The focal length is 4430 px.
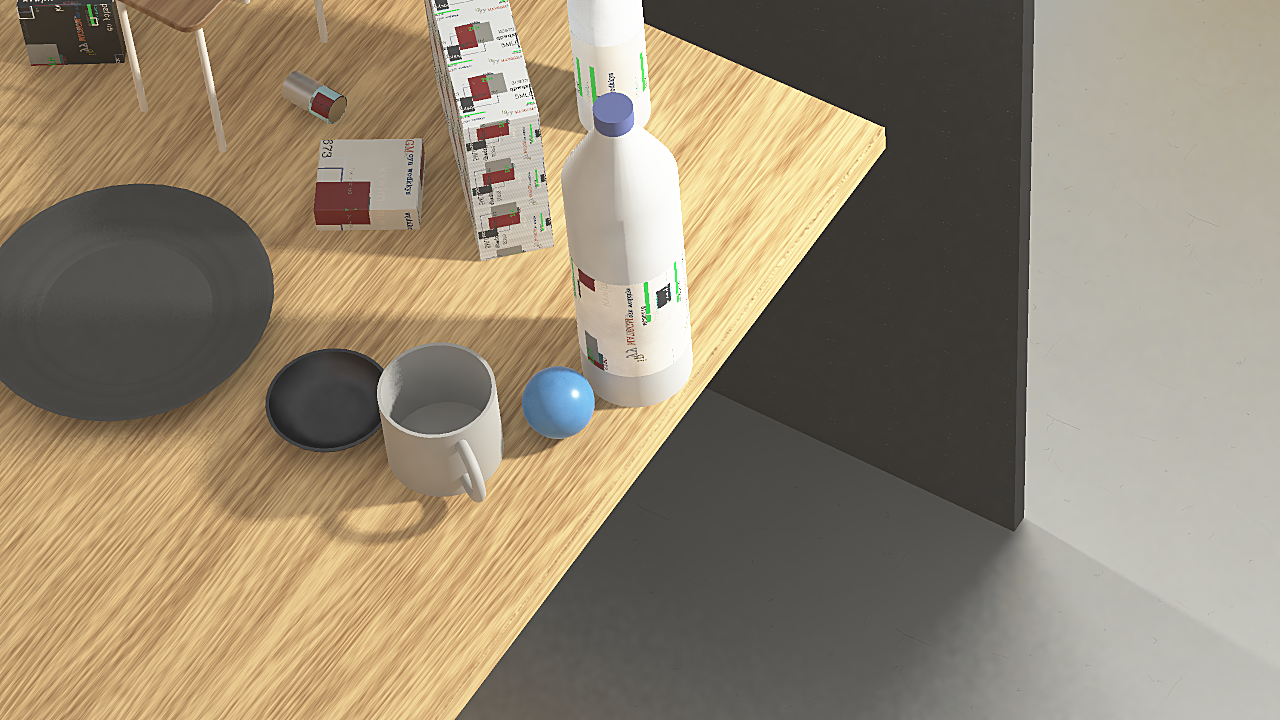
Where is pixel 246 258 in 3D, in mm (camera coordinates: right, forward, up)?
(-317, 3575, 82)

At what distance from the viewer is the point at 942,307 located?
4.192 meters

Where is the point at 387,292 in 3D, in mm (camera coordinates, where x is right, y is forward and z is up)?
(-203, 3565, 54)

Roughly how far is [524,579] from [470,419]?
0.516 ft

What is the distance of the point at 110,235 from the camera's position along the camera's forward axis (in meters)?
3.608

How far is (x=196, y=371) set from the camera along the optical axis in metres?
3.513

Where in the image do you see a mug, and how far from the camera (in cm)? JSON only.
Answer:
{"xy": [441, 420], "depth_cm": 347.9}

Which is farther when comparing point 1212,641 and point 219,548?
point 1212,641

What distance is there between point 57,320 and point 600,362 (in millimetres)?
453

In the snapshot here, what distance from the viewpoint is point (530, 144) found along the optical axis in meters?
3.478

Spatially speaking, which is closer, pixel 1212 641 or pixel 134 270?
pixel 134 270

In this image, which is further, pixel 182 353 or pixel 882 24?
pixel 882 24

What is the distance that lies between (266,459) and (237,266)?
0.615 ft

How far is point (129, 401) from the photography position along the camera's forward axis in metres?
3.496

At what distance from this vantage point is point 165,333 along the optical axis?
3.547 meters

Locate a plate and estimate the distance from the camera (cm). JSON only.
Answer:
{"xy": [129, 301], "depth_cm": 356.9}

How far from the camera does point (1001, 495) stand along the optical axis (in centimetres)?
437.5

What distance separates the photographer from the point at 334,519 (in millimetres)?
3432

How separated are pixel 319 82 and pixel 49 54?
0.236 metres
